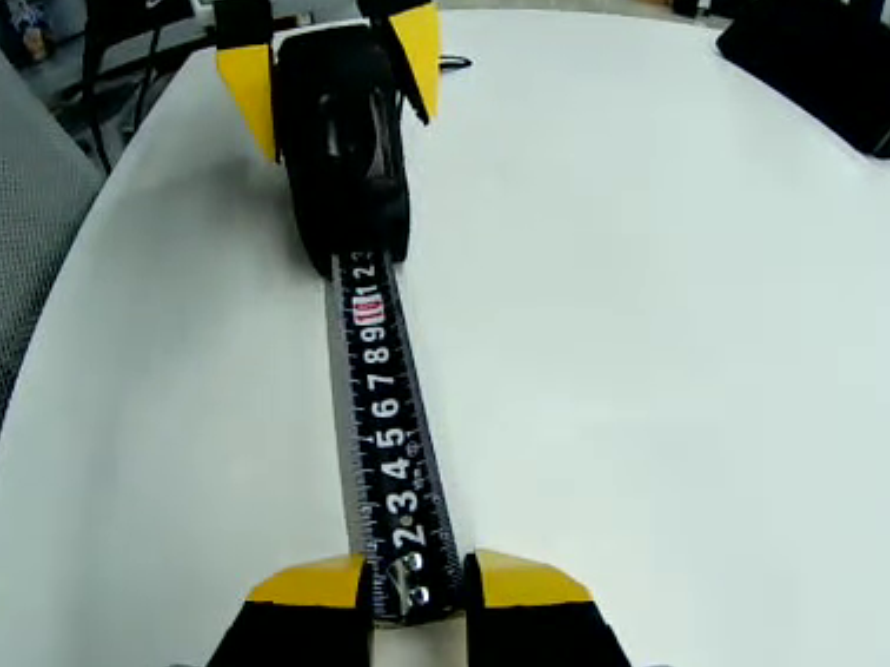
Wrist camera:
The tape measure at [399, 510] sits 120 millimeters from the camera.
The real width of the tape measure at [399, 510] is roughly 24 millimeters.
